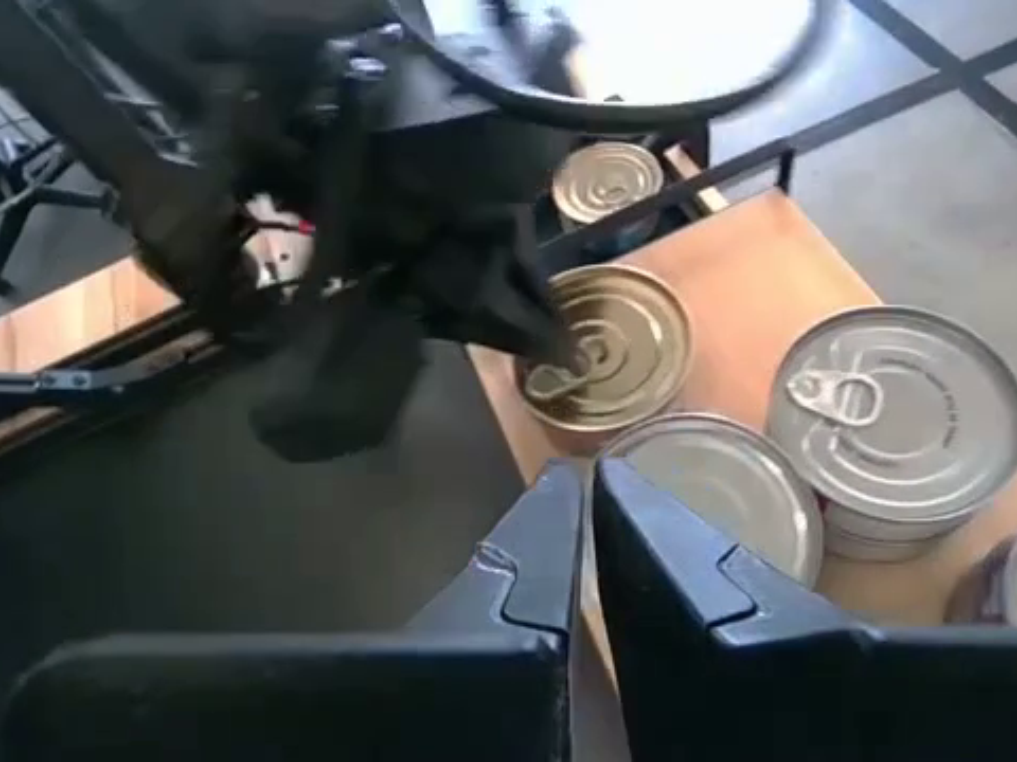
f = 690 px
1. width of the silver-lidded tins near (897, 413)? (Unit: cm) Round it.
around 9 centimeters
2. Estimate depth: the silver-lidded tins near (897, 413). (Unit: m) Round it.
around 0.25 meters
